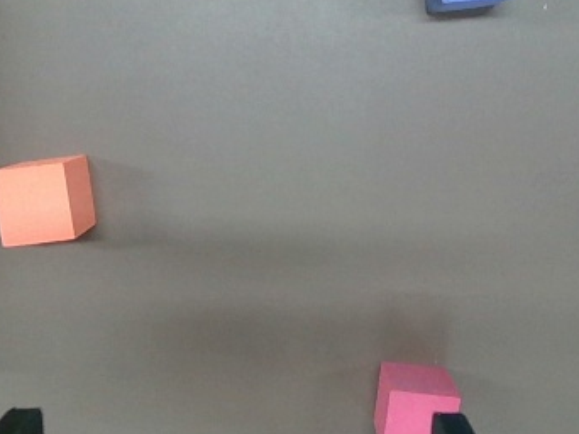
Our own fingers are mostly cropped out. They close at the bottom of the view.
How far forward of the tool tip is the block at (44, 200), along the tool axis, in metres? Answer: About 0.355 metres.
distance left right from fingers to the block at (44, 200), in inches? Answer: For the block at (44, 200): 7.0 inches to the left.
